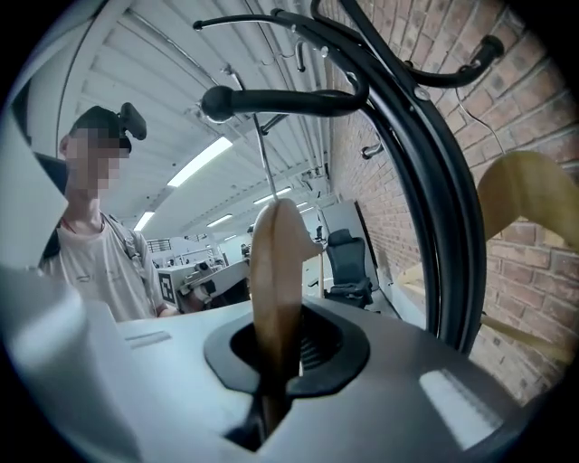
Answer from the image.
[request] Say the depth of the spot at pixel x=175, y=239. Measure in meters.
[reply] About 3.596 m.
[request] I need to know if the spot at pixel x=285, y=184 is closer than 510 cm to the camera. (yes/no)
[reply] Yes.
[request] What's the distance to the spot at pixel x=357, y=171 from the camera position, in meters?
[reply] About 1.298 m.
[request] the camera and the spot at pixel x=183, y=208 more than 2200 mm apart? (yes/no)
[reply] Yes.
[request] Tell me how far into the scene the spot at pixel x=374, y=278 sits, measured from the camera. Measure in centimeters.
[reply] About 187.1 cm.
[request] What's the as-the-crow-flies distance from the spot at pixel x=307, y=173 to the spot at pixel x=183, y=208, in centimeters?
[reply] About 352.7 cm.
